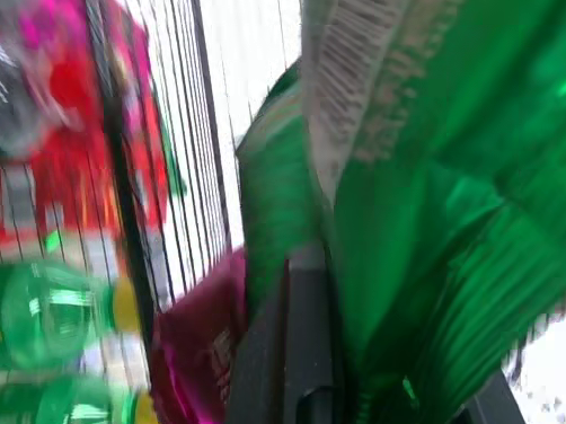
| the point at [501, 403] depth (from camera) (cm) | 6.0 |
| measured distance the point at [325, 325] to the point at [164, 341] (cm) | 4.0 |
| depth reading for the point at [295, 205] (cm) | 10.7 |
